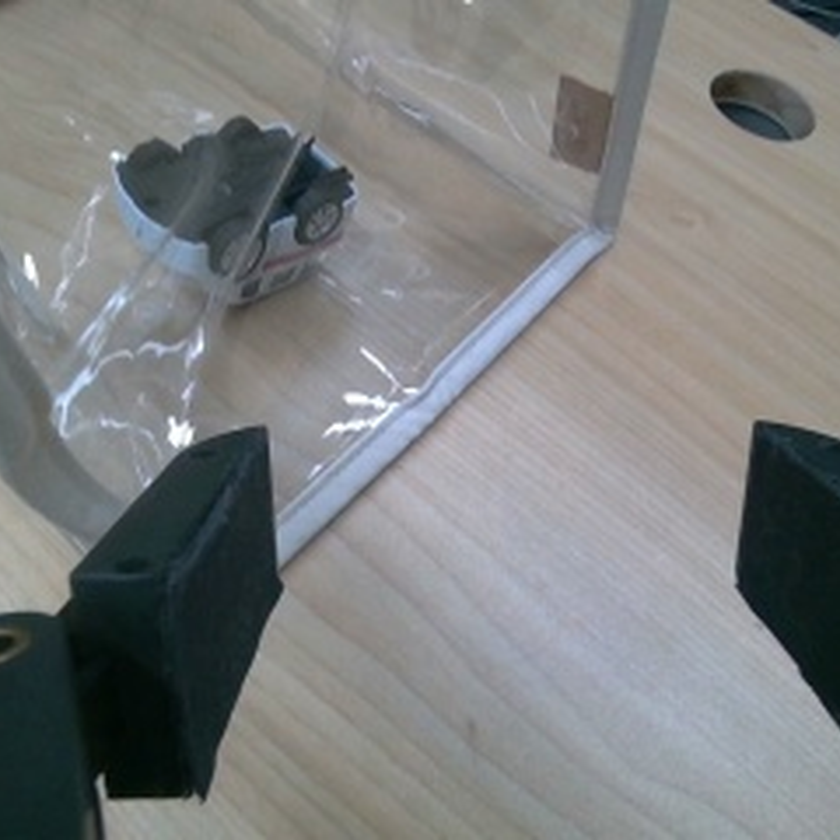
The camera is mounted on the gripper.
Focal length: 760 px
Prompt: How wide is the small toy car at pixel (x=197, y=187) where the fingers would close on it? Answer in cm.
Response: That'd be about 4.9 cm.

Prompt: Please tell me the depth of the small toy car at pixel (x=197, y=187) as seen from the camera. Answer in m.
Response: 0.197 m.

